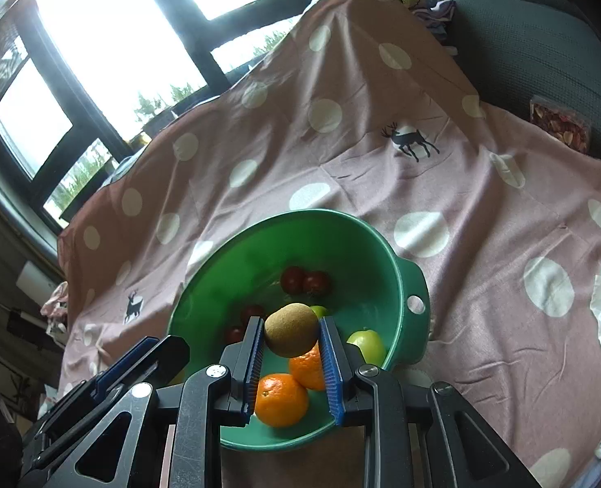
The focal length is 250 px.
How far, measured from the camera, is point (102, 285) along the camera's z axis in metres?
0.535

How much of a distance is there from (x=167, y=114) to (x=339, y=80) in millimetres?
1041

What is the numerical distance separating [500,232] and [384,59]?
35.6cm

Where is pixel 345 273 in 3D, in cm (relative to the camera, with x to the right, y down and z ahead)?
(4.3, 2.8, 23.7)

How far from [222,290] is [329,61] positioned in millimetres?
457

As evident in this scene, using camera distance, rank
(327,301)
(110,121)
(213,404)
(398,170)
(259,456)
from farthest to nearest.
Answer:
(110,121) → (398,170) → (327,301) → (259,456) → (213,404)

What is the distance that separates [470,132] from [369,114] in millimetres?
181

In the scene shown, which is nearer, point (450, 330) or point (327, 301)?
point (450, 330)

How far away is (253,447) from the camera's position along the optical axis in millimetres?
104

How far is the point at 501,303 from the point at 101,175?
1533 millimetres

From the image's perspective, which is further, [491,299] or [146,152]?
[146,152]

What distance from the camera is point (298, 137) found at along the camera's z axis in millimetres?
455

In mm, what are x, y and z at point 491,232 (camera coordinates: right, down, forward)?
(209, -16, 218)

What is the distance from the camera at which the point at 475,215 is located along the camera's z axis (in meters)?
0.222

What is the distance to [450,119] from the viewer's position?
0.331m

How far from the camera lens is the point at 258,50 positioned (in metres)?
0.986

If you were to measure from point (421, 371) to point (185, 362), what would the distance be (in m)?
0.161

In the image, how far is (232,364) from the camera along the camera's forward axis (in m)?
0.082

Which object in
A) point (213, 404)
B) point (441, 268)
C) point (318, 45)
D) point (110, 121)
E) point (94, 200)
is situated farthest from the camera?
point (110, 121)

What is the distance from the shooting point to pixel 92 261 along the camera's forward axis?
1.777 feet

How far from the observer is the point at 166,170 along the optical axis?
0.510 metres

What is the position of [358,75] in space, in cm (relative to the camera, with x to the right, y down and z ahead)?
(10.7, -31.0, 37.7)
